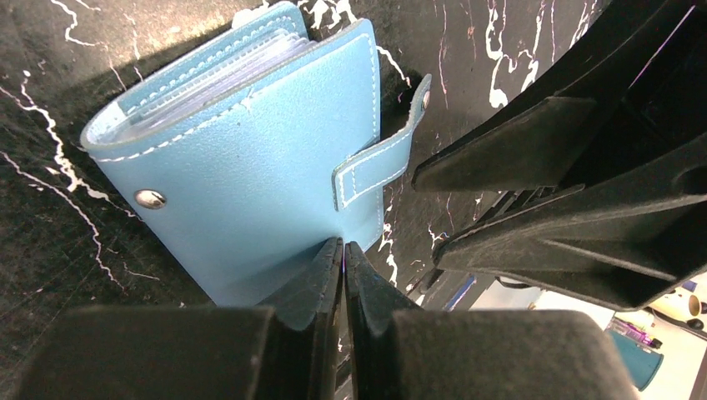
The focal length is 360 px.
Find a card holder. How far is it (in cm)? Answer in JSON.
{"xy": [251, 178], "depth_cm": 9.8}
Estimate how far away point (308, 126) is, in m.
0.103
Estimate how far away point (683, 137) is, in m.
0.123
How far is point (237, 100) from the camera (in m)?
0.084
